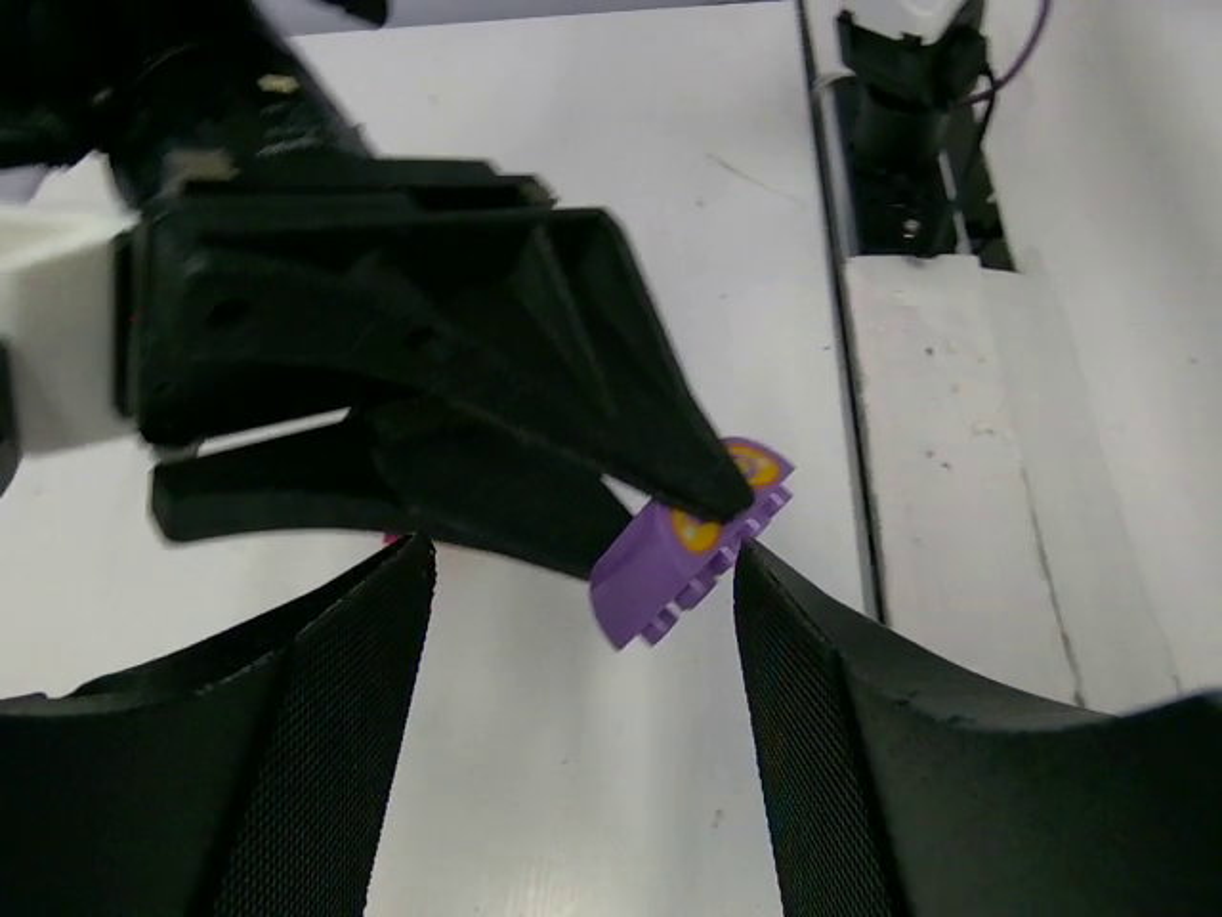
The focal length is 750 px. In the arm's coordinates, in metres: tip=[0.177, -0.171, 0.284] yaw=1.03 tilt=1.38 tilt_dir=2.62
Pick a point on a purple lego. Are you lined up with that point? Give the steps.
Purple lego: pixel (669, 558)
Spot straight below the gripper: (595, 593)
Offset right in the picture ~ 0.017 m
Offset up in the picture ~ 0.002 m
Picture right, in the arm's axes = (cos(yaw), sin(yaw)) = (cos(1.03), sin(1.03)) = (0.515, 0.857)
Picture up, in the arm's axes = (-sin(yaw), cos(yaw)) = (-0.857, 0.515)
Move = offset right * picture right + offset up * picture up = 0.017 * (0.515, 0.857) + 0.002 * (-0.857, 0.515) = (0.007, 0.016) m
Goal = tip + move = (0.177, -0.171) + (0.007, 0.016) = (0.184, -0.155) m
Length of the move = sqrt(0.007**2 + 0.016**2) = 0.017 m
Lined up (within 0.02 m)? 0.017 < 0.02, so yes
